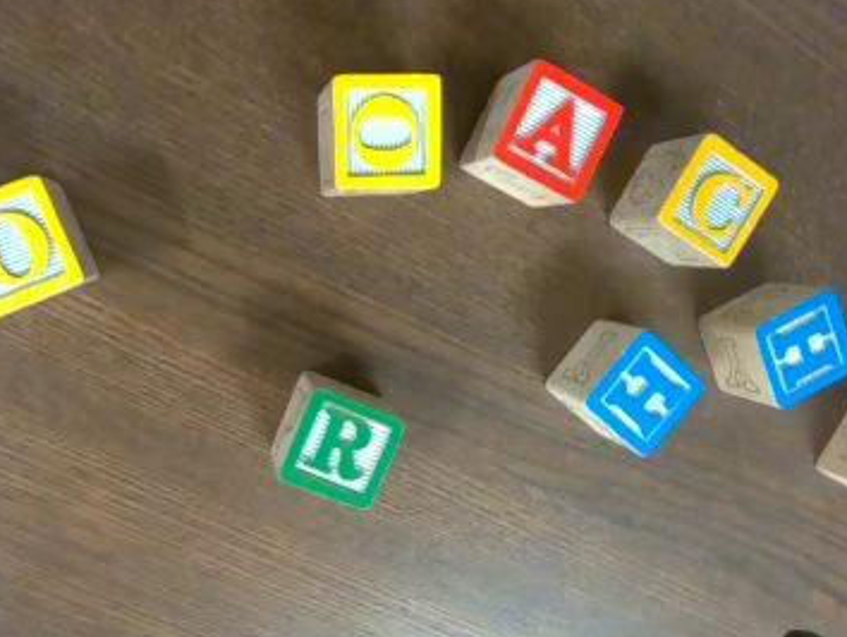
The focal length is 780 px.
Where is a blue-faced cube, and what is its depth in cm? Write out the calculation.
Pixel: (778, 343)
Endpoints: (760, 285), (798, 404)
Size in the image = √((798 - 760)² + (404 - 285)²) = 125 px
True size ≈ 4.3 cm
Distance from the camera = focal length · true size / size in the image = 780 · 4.3 / 125 = 26.8 cm
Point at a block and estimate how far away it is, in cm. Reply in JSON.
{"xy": [13, 240], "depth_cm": 20.4}
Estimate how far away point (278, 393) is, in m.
0.26
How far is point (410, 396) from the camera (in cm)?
26.2
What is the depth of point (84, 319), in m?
0.24
